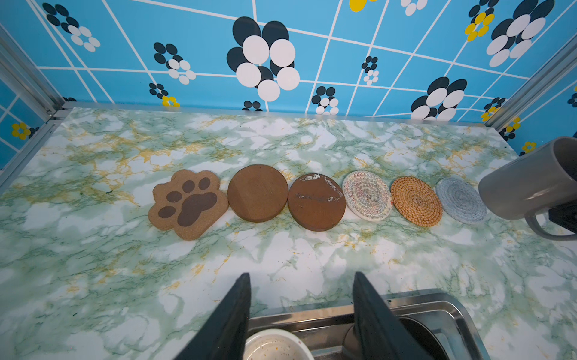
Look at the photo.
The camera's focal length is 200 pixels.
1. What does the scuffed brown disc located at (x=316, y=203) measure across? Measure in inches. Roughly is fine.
4
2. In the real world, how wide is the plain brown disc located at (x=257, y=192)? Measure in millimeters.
109
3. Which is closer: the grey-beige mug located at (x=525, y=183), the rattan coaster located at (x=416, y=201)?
grey-beige mug
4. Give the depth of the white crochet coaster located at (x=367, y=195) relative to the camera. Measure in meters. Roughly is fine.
0.40
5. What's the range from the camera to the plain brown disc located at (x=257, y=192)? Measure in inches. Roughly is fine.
14
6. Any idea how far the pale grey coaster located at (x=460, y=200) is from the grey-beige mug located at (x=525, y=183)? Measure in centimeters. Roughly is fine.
16
